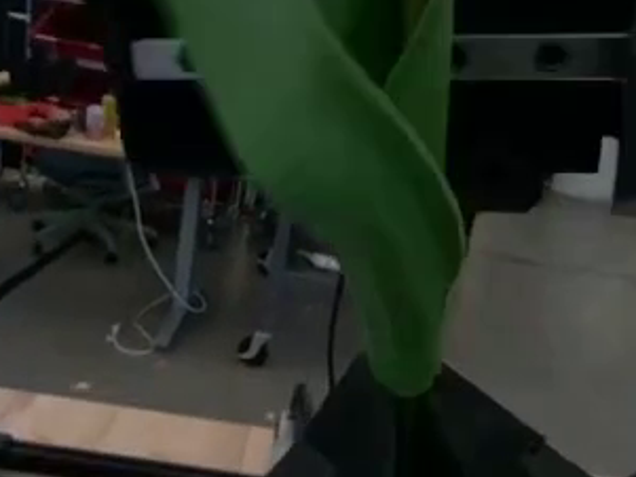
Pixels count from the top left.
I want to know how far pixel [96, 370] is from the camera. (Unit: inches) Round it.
Approximately 99 in
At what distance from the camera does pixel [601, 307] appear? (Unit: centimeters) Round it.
Approximately 407 cm
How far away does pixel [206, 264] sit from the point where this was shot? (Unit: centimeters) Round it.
Approximately 371 cm
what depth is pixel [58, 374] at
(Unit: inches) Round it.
Approximately 97 in
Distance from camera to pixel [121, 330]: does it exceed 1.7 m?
Yes
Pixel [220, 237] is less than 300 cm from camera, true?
No
